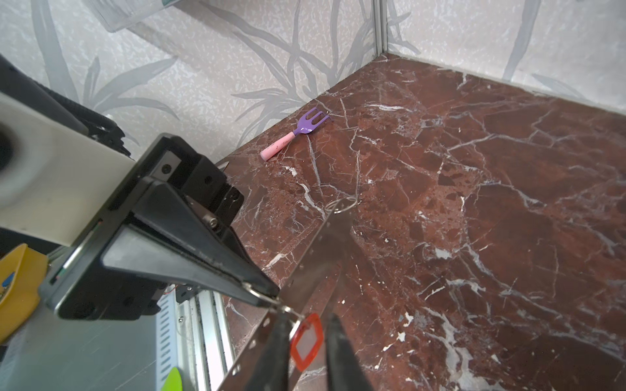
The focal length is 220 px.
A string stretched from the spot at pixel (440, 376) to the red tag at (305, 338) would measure 242 mm.
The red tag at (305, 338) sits 110 mm from the camera.
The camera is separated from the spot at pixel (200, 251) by 105 mm.
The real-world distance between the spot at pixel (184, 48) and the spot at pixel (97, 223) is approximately 583 mm.
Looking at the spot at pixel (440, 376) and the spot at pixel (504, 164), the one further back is the spot at pixel (504, 164).
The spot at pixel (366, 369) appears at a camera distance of 274 mm.
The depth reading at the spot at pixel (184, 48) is 541 mm.
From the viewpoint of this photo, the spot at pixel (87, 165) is 106 mm away.
